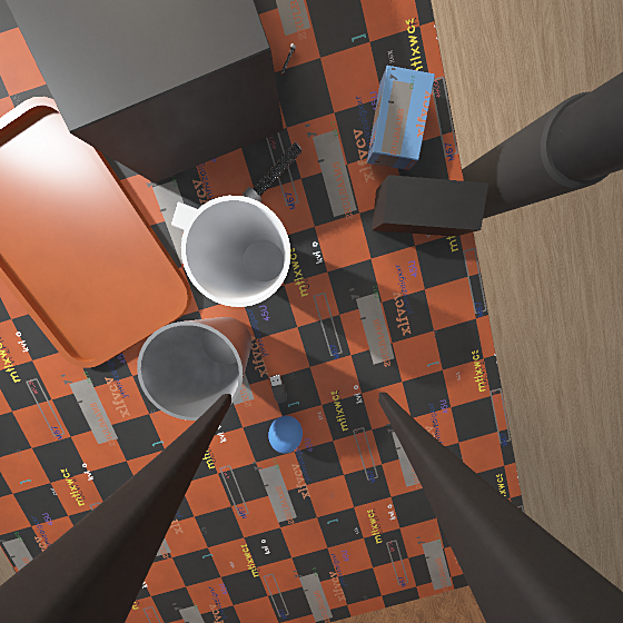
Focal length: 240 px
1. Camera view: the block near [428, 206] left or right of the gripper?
Right
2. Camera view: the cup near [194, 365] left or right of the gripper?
Left
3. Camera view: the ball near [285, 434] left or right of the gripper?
Left
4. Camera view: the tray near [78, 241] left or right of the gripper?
Left
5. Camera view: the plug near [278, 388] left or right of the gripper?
Left
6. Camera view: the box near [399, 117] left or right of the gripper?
Right
